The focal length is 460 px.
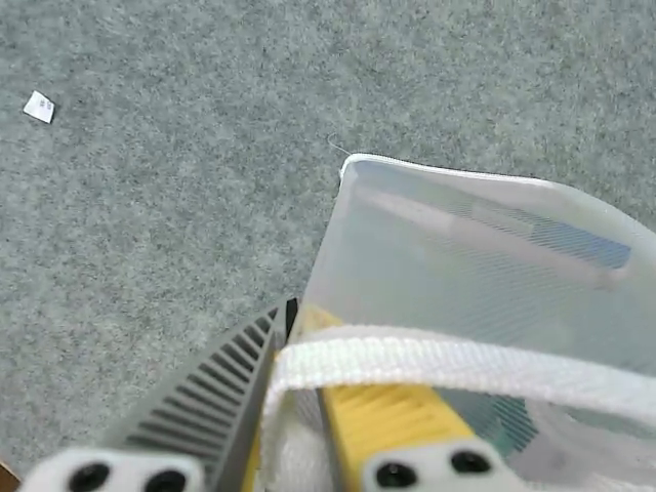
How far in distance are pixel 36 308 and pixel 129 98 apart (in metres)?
0.124

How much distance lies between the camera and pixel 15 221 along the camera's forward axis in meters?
0.249

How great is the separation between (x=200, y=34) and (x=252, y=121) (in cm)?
5.2

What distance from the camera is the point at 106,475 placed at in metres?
0.051

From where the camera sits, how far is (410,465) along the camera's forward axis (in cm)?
5.3

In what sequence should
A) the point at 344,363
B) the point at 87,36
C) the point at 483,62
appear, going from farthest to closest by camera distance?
the point at 483,62
the point at 87,36
the point at 344,363

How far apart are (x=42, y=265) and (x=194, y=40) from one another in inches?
5.76

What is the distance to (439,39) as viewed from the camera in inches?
10.45

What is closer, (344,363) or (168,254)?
(344,363)

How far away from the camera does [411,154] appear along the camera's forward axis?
0.263 m

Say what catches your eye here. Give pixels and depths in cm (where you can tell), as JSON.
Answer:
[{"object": "tiny white scrap", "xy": [40, 106], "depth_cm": 24.4}, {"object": "white translucent pouch", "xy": [472, 267]}]

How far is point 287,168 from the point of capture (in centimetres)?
26.3

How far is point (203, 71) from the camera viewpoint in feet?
0.825

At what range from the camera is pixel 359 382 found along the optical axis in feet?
0.225

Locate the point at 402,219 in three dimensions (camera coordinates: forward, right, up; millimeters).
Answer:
(192, 34, 9)

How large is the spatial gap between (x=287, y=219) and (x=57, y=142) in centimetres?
12.8

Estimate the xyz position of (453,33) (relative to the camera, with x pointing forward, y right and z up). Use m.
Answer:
(0.266, 0.077, 0.119)

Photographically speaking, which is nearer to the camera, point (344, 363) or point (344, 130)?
point (344, 363)
